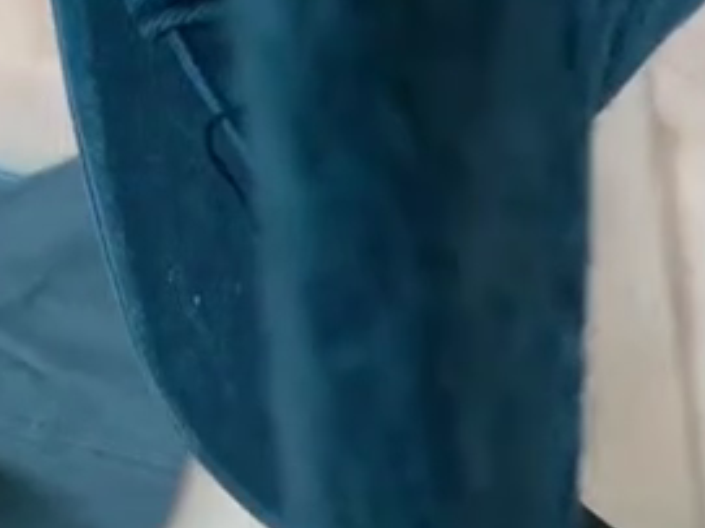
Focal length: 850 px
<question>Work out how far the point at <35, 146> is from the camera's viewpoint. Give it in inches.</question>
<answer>16.5 in.</answer>
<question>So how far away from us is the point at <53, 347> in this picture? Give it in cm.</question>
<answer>37.5 cm.</answer>
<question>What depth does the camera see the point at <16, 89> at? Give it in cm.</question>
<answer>42.9 cm.</answer>
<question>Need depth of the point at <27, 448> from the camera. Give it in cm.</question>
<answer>35.1 cm.</answer>
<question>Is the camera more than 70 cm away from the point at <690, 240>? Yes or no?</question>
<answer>No.</answer>
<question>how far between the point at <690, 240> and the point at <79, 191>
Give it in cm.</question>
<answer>28.4 cm.</answer>
